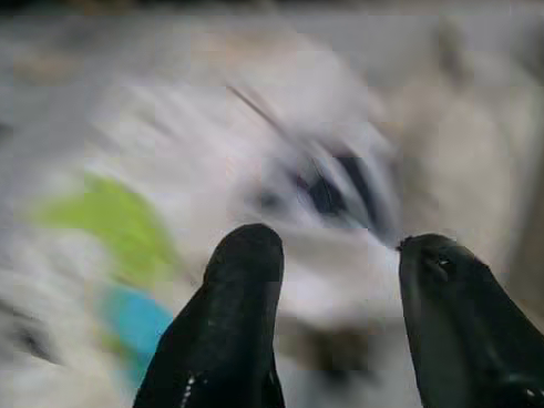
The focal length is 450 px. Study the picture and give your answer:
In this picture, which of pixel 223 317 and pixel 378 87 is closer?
pixel 223 317

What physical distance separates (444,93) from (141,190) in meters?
0.27

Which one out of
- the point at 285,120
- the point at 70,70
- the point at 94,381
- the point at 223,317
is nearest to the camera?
the point at 223,317

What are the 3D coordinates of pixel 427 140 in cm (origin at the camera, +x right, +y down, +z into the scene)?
(12.3, -5.0, 34.9)

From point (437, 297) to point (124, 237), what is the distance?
0.999ft

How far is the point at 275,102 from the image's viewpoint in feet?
1.35

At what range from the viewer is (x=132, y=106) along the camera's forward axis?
46.6cm

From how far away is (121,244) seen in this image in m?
0.34

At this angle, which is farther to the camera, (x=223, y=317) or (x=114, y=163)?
(x=114, y=163)

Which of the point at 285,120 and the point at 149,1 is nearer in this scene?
the point at 285,120

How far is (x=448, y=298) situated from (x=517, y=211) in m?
0.28

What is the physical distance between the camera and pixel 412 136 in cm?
35.3

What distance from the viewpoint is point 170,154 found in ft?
1.33

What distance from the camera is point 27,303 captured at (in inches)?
14.31

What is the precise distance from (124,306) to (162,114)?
0.24 m

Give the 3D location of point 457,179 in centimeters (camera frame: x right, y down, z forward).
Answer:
(13.8, -1.8, 32.7)

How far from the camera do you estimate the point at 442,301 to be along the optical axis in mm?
73

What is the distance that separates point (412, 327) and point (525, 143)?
0.33 m

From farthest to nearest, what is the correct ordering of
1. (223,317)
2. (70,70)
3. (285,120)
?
(70,70), (285,120), (223,317)

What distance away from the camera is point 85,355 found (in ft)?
0.97

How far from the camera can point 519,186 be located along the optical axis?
1.053 ft

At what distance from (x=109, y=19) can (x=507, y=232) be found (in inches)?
31.59

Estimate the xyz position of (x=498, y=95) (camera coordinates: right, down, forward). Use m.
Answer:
(0.195, -0.093, 0.377)
